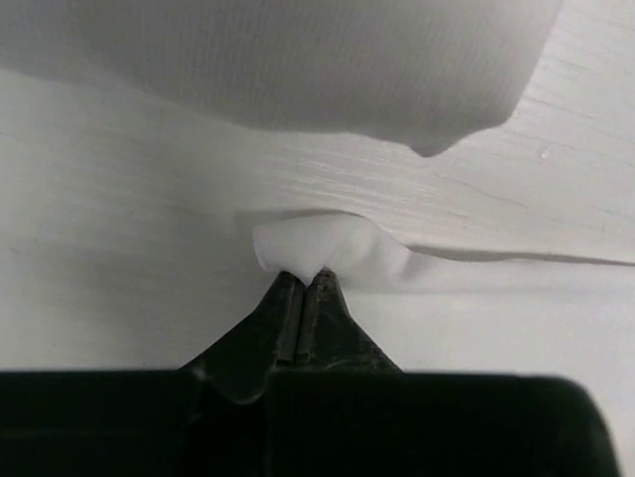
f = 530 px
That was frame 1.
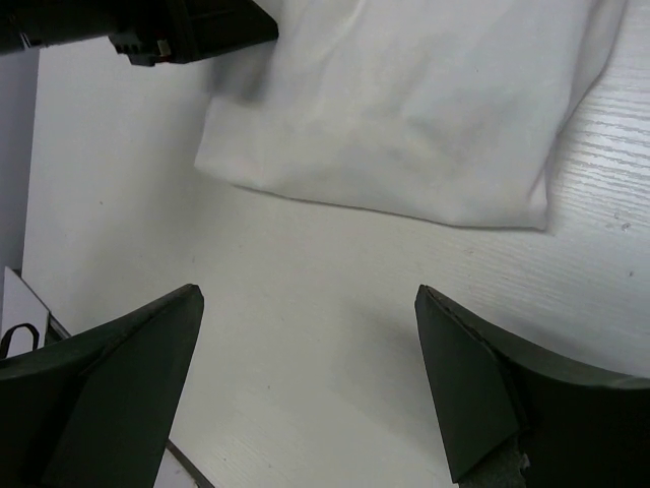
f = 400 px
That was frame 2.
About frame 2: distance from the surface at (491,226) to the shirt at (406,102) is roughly 8cm
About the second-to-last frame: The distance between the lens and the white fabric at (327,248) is 15cm.
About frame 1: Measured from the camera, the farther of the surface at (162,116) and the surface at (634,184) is the surface at (634,184).
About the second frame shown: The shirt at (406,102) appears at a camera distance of 22cm.
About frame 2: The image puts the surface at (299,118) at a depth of 26cm.
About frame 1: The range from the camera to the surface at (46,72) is 12cm.
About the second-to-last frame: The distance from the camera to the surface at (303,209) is 15cm.
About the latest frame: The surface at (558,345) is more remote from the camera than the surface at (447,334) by 10cm.
